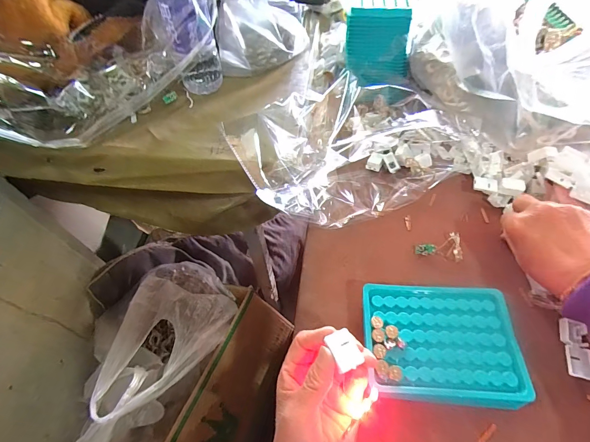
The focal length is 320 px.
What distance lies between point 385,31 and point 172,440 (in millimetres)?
683

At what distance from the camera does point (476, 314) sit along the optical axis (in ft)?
0.98

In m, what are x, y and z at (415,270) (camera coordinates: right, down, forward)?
(0.138, 0.057, 0.369)

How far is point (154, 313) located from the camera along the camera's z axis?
49.3 cm

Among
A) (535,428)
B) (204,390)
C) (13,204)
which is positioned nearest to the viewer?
(535,428)

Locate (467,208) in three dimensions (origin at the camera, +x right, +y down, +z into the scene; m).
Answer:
(0.222, -0.016, 0.414)

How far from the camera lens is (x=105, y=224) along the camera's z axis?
1126mm

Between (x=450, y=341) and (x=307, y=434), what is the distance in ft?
0.49

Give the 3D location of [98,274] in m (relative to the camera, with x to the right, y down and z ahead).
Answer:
(-0.442, 0.121, 0.720)

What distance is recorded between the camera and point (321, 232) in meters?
0.40

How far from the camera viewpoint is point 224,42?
1.748ft

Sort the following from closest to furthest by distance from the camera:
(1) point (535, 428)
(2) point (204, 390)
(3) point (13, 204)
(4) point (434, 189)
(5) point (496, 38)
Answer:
(1) point (535, 428) → (5) point (496, 38) → (4) point (434, 189) → (2) point (204, 390) → (3) point (13, 204)

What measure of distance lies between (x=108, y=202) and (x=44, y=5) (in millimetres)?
346

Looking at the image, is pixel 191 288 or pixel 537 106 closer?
pixel 537 106

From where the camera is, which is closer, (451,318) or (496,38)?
(451,318)

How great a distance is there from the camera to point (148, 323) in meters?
0.46

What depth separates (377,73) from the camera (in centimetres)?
50.6

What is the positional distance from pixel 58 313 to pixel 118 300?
0.12 m

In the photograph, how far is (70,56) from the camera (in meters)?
0.44

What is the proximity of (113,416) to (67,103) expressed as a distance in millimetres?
412

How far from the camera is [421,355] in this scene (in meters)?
0.28

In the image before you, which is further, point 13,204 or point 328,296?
point 13,204

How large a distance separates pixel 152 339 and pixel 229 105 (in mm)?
458
